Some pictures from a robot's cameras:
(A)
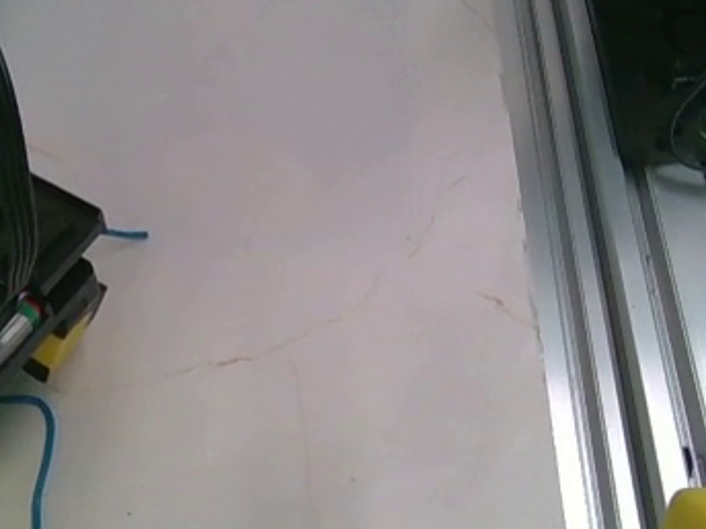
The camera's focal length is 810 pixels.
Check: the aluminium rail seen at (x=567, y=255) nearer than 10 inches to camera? nope
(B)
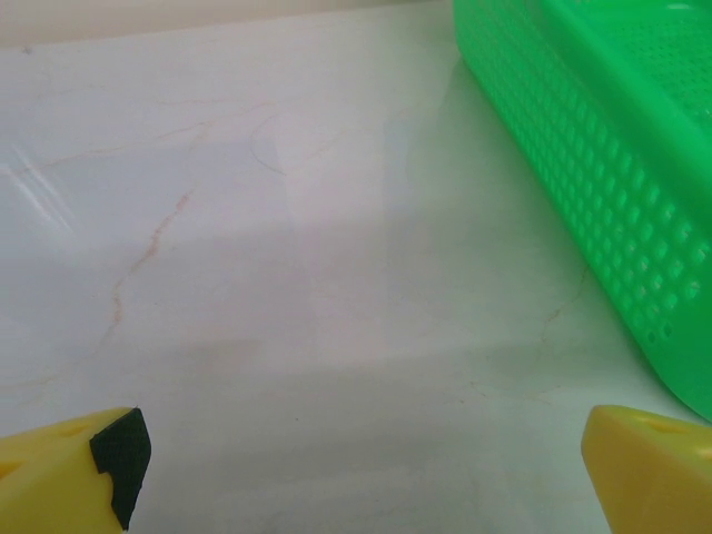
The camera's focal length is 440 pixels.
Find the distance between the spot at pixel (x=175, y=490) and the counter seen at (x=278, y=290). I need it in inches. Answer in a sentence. Going straight from the spot at pixel (x=175, y=490) to the counter seen at (x=278, y=290) covers 3.3 inches.
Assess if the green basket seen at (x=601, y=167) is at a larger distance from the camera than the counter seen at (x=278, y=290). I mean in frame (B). nope
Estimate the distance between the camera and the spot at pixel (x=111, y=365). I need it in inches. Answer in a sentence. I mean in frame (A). The range from the camera to the spot at pixel (x=111, y=365) is 12.7 inches.
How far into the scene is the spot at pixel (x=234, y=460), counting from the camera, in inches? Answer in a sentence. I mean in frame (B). From the lens, the spot at pixel (x=234, y=460) is about 5.9 inches away.
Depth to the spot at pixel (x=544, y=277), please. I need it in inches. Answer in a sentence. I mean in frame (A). From where the picture was taken, the spot at pixel (x=544, y=277) is about 13.0 inches away.
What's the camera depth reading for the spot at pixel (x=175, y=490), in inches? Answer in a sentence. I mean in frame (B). The camera is separated from the spot at pixel (x=175, y=490) by 5.7 inches.
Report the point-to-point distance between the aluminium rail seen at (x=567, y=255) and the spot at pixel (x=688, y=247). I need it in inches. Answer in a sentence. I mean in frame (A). The direct distance between the aluminium rail seen at (x=567, y=255) and the spot at pixel (x=688, y=247) works out to 1.7 inches.
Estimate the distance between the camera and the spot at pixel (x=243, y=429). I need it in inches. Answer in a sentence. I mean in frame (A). The distance from the camera to the spot at pixel (x=243, y=429) is 12.0 inches.
